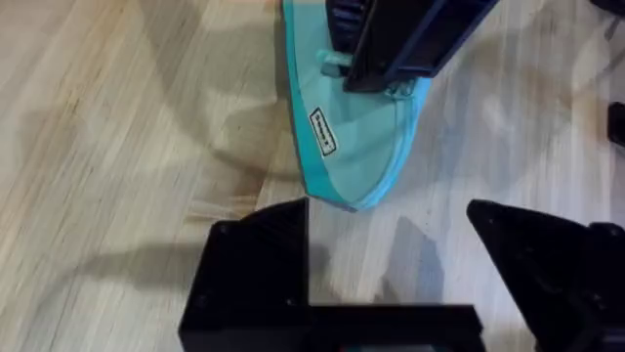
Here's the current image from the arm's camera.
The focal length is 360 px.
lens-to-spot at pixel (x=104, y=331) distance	227 millimetres
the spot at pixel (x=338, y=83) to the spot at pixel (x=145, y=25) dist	170 millimetres
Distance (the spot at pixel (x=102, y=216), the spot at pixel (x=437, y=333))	229 millimetres
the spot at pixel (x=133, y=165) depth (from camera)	257 millimetres
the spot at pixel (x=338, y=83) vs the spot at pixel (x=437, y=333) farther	the spot at pixel (x=338, y=83)
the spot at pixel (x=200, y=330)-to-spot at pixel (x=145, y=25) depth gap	170 millimetres
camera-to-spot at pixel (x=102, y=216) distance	244 millimetres
